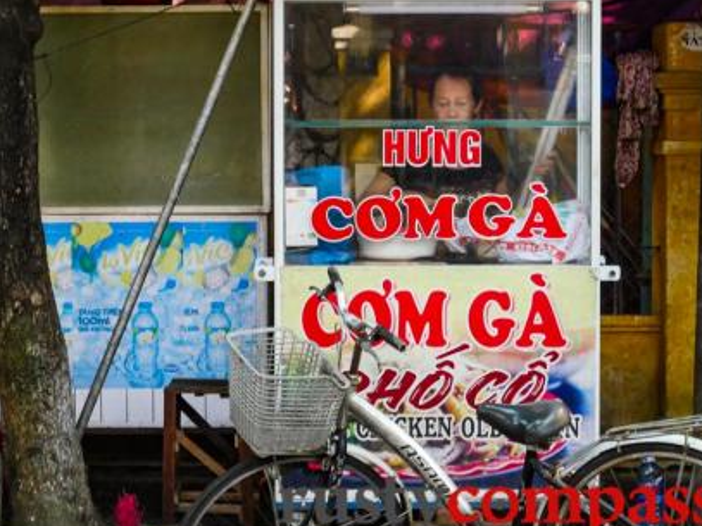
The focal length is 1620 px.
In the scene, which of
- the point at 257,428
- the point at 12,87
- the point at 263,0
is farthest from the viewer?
the point at 263,0

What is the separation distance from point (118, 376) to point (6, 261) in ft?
6.99

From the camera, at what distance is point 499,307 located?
795 centimetres

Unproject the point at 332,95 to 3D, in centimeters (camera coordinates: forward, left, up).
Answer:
(797, 9, 82)

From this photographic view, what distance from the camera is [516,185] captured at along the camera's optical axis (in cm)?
805

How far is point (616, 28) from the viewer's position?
1015 cm

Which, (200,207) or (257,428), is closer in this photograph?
(257,428)

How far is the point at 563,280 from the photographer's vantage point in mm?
7953

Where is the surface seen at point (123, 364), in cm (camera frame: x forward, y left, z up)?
(967, 137, -61)

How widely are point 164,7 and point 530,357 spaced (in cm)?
332

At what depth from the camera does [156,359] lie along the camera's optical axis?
31.8 ft

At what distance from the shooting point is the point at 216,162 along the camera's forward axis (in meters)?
9.68

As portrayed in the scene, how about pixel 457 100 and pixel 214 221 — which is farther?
pixel 214 221

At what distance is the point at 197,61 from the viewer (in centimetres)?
971

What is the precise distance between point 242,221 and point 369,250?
183 cm

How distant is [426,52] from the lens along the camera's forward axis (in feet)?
26.3

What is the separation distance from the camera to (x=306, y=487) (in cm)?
644

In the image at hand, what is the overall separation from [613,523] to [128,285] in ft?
14.0

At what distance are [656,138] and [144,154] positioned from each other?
10.4 feet

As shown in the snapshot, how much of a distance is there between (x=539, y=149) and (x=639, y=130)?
2.18 m

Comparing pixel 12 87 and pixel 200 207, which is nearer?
pixel 12 87

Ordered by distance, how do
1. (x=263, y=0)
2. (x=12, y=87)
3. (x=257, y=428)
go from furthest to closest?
1. (x=263, y=0)
2. (x=12, y=87)
3. (x=257, y=428)

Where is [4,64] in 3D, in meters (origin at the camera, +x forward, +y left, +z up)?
(7.58, 1.63, 0.93)
